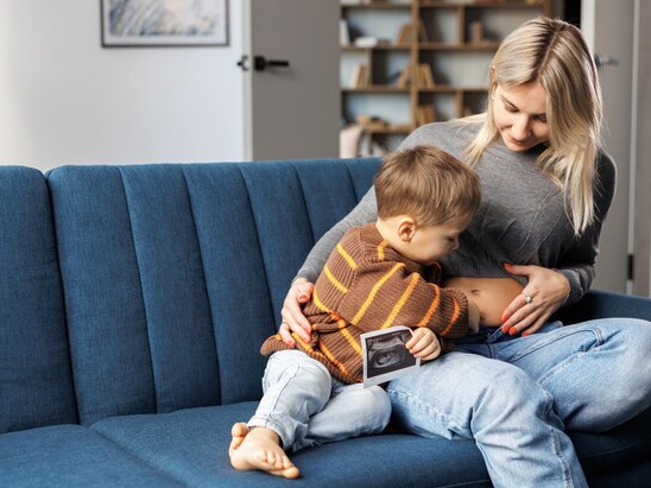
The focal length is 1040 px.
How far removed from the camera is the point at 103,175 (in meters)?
2.22

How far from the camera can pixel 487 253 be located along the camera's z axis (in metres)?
2.18

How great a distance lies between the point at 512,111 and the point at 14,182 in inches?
40.0

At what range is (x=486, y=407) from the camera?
1769 mm

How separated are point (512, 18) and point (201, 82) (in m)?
4.25

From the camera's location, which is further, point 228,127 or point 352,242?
point 228,127

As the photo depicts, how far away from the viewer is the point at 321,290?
1.96 meters

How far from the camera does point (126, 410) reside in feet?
6.85

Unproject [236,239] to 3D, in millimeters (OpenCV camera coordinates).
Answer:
(-196, -11, 2295)

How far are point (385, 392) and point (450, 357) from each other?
135 mm

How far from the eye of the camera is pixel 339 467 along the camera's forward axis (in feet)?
5.45

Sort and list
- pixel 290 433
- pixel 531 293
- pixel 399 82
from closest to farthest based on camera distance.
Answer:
pixel 290 433, pixel 531 293, pixel 399 82

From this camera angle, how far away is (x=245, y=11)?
431cm

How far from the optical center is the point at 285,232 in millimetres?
2368

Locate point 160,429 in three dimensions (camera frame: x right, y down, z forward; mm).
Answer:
(-304, 343, 1919)

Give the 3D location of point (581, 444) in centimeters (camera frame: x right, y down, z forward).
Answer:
(48, 37, 192)

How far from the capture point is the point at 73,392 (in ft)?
6.82

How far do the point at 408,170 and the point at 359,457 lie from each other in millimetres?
538

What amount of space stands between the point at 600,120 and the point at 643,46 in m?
2.58

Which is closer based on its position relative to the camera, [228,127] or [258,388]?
[258,388]

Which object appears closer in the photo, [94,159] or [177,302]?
[177,302]

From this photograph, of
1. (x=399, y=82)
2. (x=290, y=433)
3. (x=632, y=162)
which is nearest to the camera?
(x=290, y=433)

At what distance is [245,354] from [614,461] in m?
0.79
